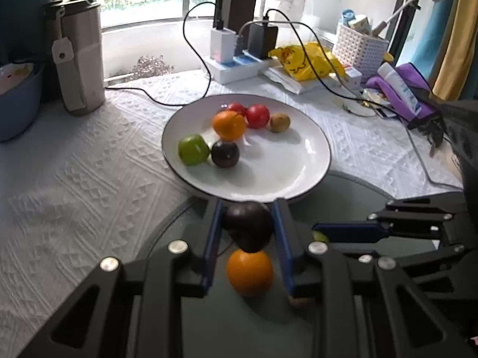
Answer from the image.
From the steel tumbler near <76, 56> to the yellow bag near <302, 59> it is 34.4cm.
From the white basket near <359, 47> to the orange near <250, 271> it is 46.1cm.
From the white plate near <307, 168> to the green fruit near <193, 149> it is 11.8cm.
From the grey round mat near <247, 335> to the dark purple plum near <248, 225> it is 9.3cm.
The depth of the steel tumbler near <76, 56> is 21.0cm.
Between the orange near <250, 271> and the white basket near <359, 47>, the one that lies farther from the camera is the white basket.
